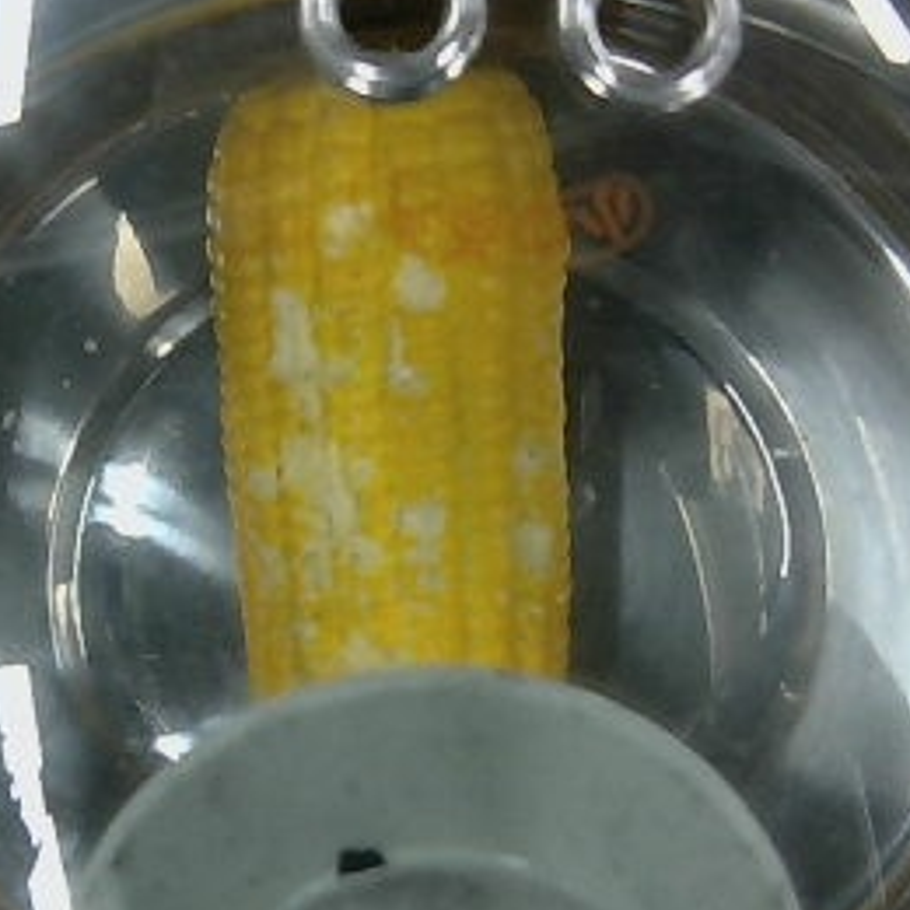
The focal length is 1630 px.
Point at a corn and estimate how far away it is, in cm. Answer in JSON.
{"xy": [386, 232], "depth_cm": 21.1}
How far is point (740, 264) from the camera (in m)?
0.259
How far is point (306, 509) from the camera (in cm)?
22.7
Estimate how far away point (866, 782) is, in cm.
27.9
